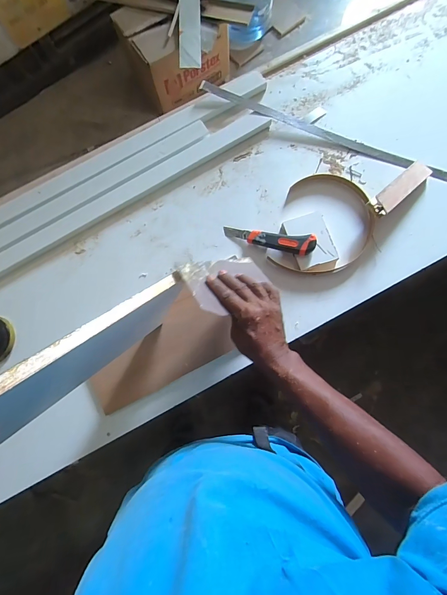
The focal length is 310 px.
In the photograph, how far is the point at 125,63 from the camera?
5.593 ft

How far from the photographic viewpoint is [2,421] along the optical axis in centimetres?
34.1

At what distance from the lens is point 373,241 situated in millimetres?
646

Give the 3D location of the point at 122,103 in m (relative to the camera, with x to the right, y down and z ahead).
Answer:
(-0.570, -1.101, 1.775)

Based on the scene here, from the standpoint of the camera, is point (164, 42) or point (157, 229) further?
point (164, 42)

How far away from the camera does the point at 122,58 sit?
66.82 inches

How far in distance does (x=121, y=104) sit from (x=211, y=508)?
6.696 ft

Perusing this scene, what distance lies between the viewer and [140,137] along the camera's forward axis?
2.356 ft

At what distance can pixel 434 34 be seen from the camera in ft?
2.494

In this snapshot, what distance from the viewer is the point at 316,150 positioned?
0.701m

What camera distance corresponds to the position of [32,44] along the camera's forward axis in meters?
1.614

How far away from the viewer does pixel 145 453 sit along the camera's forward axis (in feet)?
4.290

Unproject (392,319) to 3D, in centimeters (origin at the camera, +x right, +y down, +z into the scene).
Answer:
(73.3, 9.6, 136.0)

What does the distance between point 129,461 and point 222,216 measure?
114.1 cm

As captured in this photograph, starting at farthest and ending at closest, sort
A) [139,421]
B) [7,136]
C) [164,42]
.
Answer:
[7,136], [164,42], [139,421]

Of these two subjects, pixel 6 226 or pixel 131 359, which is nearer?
pixel 131 359

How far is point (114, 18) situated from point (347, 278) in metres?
1.687

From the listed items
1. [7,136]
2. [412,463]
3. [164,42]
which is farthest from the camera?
[7,136]

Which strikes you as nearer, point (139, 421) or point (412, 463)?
point (412, 463)

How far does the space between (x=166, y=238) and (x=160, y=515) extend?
510 mm

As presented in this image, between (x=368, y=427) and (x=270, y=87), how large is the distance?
0.753 m

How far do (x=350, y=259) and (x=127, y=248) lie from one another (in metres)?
0.470

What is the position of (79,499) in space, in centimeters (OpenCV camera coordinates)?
(-61.9, 86.7, 134.6)
